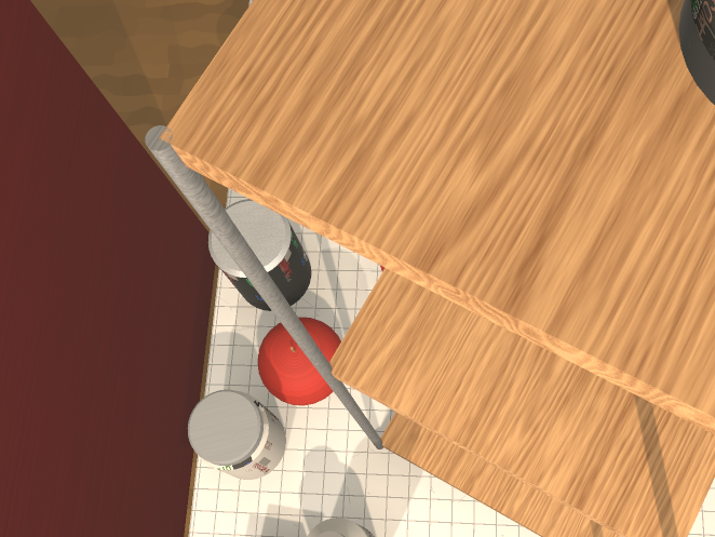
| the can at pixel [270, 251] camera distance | 30.7 in |
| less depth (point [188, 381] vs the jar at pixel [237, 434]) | the jar at pixel [237, 434] |
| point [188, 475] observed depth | 69.2 in |
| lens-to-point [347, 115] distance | 10.0 in |
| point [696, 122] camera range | 9.4 in |
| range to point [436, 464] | 31.4 in |
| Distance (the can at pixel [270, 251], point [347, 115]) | 21.0 in |
